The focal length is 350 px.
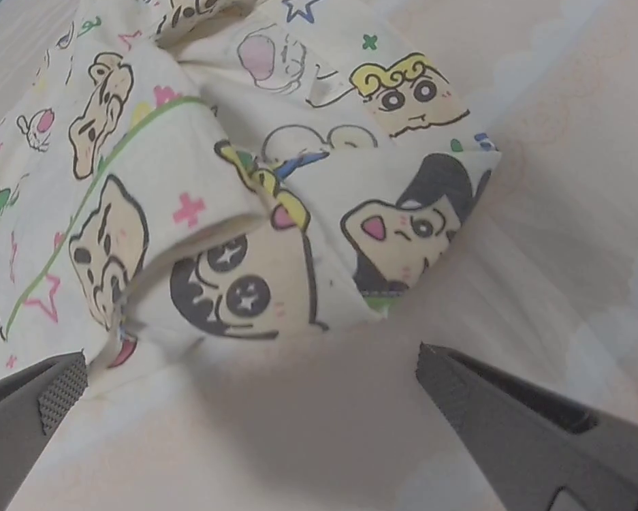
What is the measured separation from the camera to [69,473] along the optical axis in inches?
4.55

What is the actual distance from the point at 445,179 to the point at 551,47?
0.085 metres

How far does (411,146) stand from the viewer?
0.376ft

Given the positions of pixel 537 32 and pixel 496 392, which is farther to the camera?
pixel 537 32

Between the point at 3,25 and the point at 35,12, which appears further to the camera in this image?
the point at 3,25

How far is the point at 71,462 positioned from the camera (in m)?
0.117

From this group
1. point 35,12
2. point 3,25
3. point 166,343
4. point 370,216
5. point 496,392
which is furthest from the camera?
point 3,25

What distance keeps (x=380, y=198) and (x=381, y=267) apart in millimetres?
20

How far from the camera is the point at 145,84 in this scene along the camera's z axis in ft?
0.300

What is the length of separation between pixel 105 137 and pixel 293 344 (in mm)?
95

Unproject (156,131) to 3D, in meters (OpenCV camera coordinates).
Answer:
(-0.044, -0.033, 0.085)

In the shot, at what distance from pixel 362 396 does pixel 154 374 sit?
0.235 ft

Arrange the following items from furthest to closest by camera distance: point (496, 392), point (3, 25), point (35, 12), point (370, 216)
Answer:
point (3, 25)
point (35, 12)
point (370, 216)
point (496, 392)

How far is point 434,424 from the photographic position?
0.098m

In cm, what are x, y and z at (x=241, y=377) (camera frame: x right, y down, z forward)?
(-2.4, 4.0, 11.2)

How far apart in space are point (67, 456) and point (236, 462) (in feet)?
0.262

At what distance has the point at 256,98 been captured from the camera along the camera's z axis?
0.452 feet

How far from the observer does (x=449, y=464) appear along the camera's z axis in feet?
0.308

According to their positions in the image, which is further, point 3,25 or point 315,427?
point 3,25

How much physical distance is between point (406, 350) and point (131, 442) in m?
0.101

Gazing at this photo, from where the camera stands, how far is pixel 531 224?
105mm

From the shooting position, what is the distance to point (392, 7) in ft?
0.476

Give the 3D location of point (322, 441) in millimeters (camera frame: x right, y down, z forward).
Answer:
(3, 55, 103)
